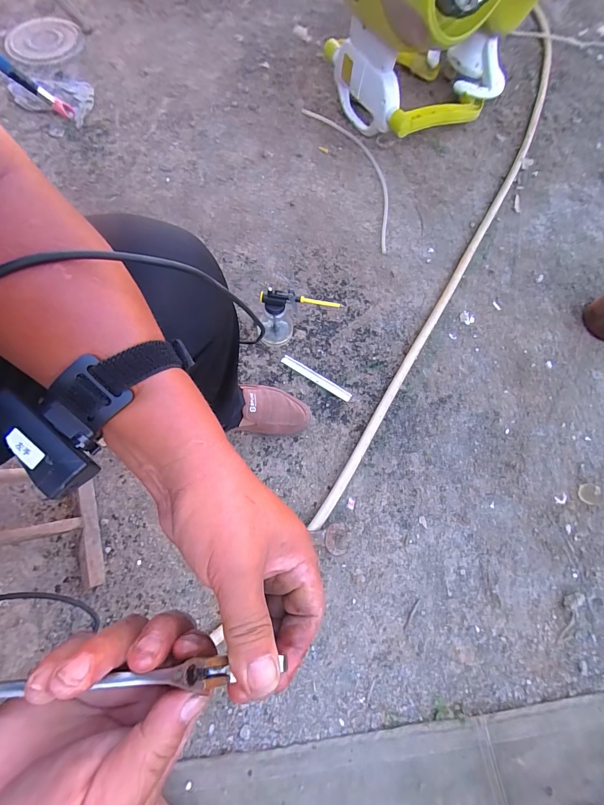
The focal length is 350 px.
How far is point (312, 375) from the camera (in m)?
0.776
